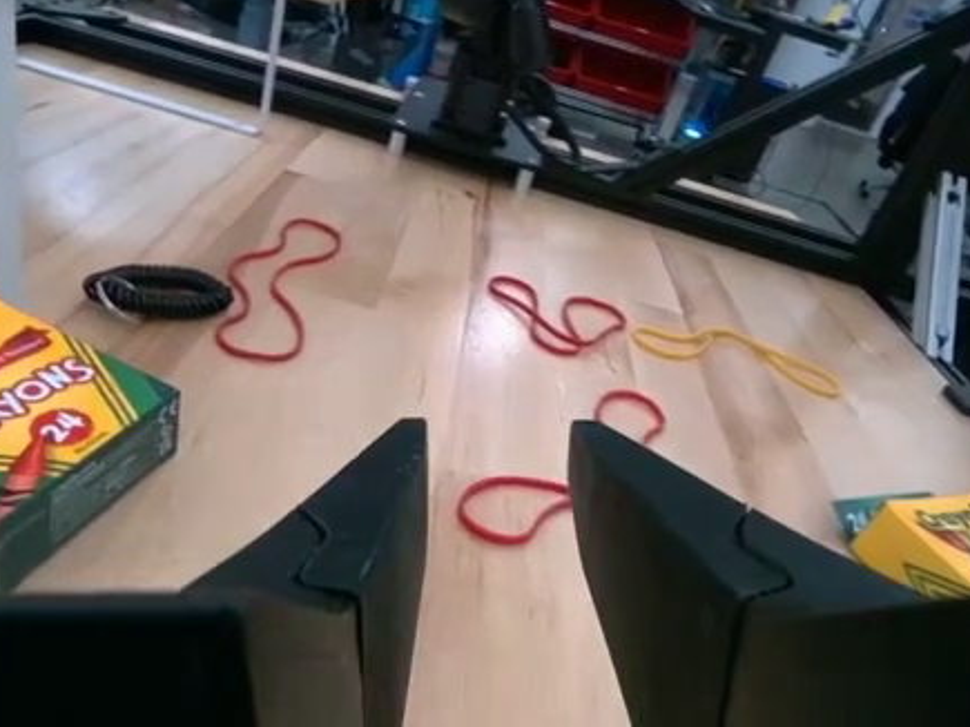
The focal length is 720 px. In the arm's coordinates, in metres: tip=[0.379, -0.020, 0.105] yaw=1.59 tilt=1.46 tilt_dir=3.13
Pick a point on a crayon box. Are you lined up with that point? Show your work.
Crayon box: pixel (948, 545)
Spot straight below the gripper: below the picture
Offset right in the picture ~ 0.211 m
Offset up in the picture ~ 0.118 m
Picture right, in the arm's axes = (cos(yaw), sin(yaw)) = (cos(1.59), sin(1.59)) = (-0.019, 1.000)
Picture up, in the arm's axes = (-sin(yaw), cos(yaw)) = (-1.000, -0.019)
Move = offset right * picture right + offset up * picture up = 0.211 * (-0.019, 1.000) + 0.118 * (-1.000, -0.019) = (-0.122, 0.209) m
Goal = tip + move = (0.379, -0.020) + (-0.122, 0.209) = (0.257, 0.189) m
Length of the move = sqrt((-0.122)**2 + 0.209**2) = 0.242 m
Lined up (within 0.02 m)? 0.242 >= 0.02, so no
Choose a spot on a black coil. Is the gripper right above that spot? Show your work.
Black coil: pixel (150, 291)
Spot straight below the gripper: below the picture
Offset right in the picture ~ -0.115 m
Offset up in the picture ~ 0.194 m
Picture right, in the arm's axes = (cos(yaw), sin(yaw)) = (cos(1.59), sin(1.59)) = (-0.019, 1.000)
Picture up, in the arm's axes = (-sin(yaw), cos(yaw)) = (-1.000, -0.019)
Move = offset right * picture right + offset up * picture up = -0.115 * (-0.019, 1.000) + 0.194 * (-1.000, -0.019) = (-0.192, -0.119) m
Goal = tip + move = (0.379, -0.020) + (-0.192, -0.119) = (0.187, -0.139) m
Length of the move = sqrt((-0.192)**2 + (-0.119)**2) = 0.226 m
Lined up (within 0.02 m)? 0.226 >= 0.02, so no
